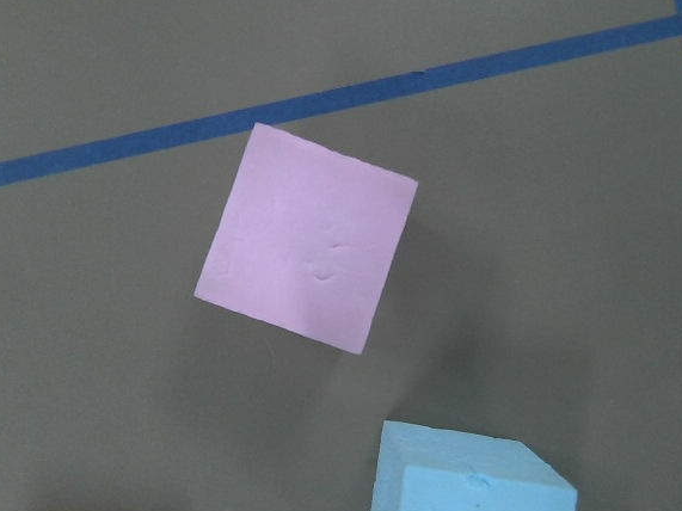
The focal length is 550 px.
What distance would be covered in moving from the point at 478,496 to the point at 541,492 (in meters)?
0.021

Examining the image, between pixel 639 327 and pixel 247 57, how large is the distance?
212 millimetres

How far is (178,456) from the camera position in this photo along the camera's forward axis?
9.17 inches

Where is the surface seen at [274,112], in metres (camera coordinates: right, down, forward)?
(-0.029, -0.062, 0.243)

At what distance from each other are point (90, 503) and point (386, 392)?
131 mm

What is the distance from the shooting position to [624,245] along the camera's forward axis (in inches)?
9.81

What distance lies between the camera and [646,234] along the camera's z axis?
250 mm

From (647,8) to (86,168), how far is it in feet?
0.867

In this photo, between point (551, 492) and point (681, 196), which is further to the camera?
point (681, 196)

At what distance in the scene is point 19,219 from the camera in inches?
9.22

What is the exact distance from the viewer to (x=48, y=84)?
0.237m

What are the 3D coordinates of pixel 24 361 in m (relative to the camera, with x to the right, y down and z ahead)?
(-0.131, 0.044, 0.231)

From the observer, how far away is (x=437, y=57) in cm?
24.8

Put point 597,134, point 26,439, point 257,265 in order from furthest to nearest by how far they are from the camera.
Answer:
point 597,134, point 26,439, point 257,265

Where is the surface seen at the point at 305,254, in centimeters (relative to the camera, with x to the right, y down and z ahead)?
(-1.2, 0.0, 18.3)

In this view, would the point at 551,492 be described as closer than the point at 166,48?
Yes

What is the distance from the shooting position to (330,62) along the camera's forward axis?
24.5 cm

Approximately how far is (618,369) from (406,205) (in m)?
0.137

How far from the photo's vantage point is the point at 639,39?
0.835 feet

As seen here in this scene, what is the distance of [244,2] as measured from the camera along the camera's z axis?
0.244 metres

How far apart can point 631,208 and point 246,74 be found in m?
0.183

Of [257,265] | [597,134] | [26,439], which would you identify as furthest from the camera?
[597,134]

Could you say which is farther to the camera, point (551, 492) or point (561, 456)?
point (561, 456)
